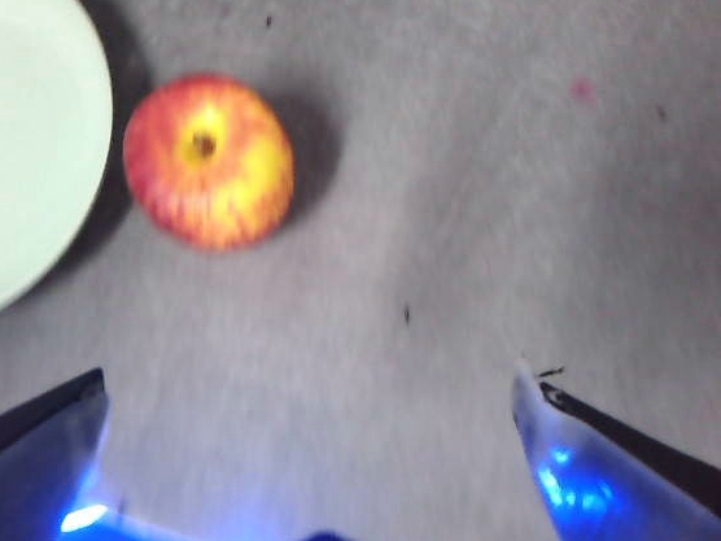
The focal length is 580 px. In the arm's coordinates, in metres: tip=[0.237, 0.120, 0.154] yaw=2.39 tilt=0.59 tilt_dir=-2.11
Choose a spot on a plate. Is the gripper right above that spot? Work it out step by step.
Plate: pixel (4, 103)
Spot straight below the gripper: (356, 390)
Error right in the picture ≈ -0.192 m
Error up in the picture ≈ 0.151 m
Picture right, in the arm's axes = (cos(yaw), sin(yaw)) = (cos(2.39), sin(2.39)) = (-0.731, 0.683)
Picture up, in the arm's axes = (-sin(yaw), cos(yaw)) = (-0.683, -0.731)
Move = error right * picture right + error up * picture up = -0.192 * (-0.731, 0.683) + 0.151 * (-0.683, -0.731) = (0.037, -0.242) m
Target = tip + move = (0.237, 0.120) + (0.037, -0.242) = (0.274, -0.122) m
Distance to move = sqrt(0.037^2 + (-0.242)^2) = 0.245 m
Lined up (within 0.02 m)? 0.245 >= 0.02, so no
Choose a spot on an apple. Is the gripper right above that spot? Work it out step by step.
Apple: pixel (209, 168)
Spot straight below the gripper: (356, 390)
Error right in the picture ≈ -0.056 m
Error up in the picture ≈ 0.087 m
Picture right, in the arm's axes = (cos(yaw), sin(yaw)) = (cos(2.39), sin(2.39)) = (-0.731, 0.683)
Picture up, in the arm's axes = (-sin(yaw), cos(yaw)) = (-0.683, -0.731)
Move = error right * picture right + error up * picture up = -0.056 * (-0.731, 0.683) + 0.087 * (-0.683, -0.731) = (-0.018, -0.102) m
Target = tip + move = (0.237, 0.120) + (-0.018, -0.102) = (0.219, 0.018) m
Distance to move = sqrt((-0.018)^2 + (-0.102)^2) = 0.104 m
Lined up (within 0.02 m)? 0.104 >= 0.02, so no
